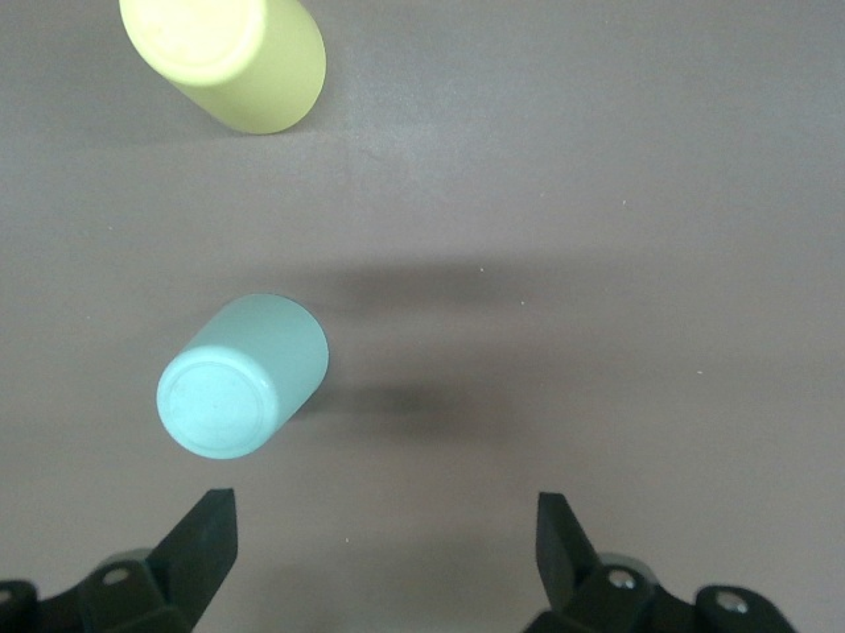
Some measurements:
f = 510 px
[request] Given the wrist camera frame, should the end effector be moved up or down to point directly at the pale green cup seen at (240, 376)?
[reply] For the fingers to point right at the pale green cup seen at (240, 376), the wrist-cam view says move up.
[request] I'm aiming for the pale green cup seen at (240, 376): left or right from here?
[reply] The pale green cup seen at (240, 376) lies to the gripper's left.
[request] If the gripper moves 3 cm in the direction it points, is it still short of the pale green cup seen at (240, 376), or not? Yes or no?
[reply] yes
